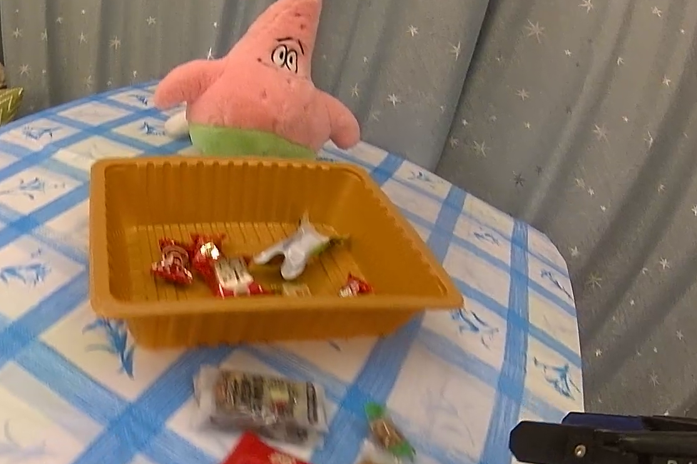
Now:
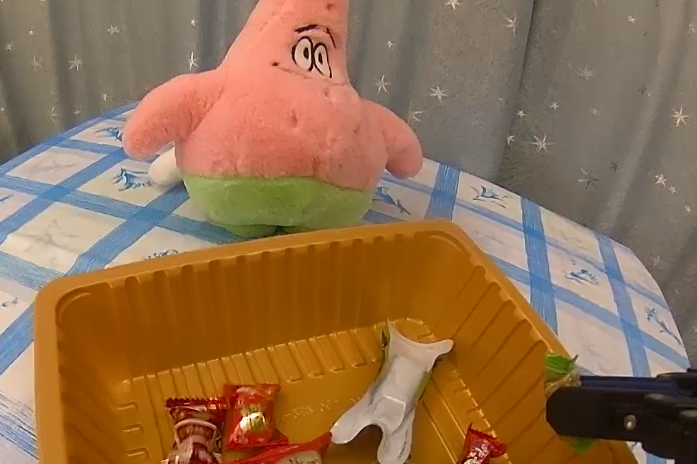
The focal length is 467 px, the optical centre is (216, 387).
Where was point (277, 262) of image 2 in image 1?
[237, 170]
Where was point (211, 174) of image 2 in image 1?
[207, 123]
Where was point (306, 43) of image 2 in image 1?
[282, 49]
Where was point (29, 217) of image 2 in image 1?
[76, 141]
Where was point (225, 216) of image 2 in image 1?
[212, 153]
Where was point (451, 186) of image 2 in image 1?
[392, 167]
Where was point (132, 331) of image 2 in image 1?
[145, 197]
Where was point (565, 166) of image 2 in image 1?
[498, 168]
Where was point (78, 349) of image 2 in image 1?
[112, 196]
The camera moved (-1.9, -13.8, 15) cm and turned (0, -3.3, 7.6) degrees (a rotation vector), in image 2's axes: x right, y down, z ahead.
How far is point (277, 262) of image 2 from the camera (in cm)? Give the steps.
Match in image 1: (237, 170)
Lens distortion: too large to triangulate
Depth ≈ 26.1 cm
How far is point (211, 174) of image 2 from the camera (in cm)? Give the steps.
Match in image 1: (207, 123)
Lens distortion: too large to triangulate
Depth ≈ 31.5 cm
